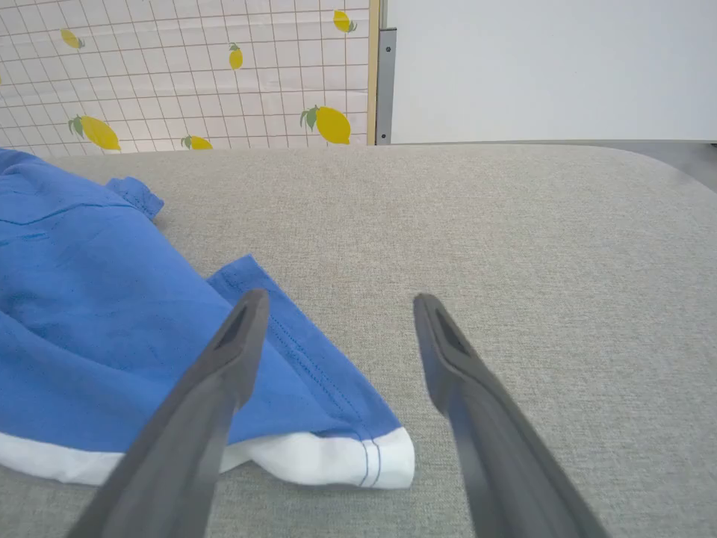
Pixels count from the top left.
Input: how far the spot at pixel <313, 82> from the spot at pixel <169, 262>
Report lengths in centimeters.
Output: 73.4
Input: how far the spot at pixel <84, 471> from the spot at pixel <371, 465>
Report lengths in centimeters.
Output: 12.0
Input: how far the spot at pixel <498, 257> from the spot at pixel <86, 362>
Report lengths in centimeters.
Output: 24.3
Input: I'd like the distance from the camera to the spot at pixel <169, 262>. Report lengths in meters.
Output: 0.198
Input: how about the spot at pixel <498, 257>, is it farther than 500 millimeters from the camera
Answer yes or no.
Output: No
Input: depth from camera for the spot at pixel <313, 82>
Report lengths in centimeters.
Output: 80.7
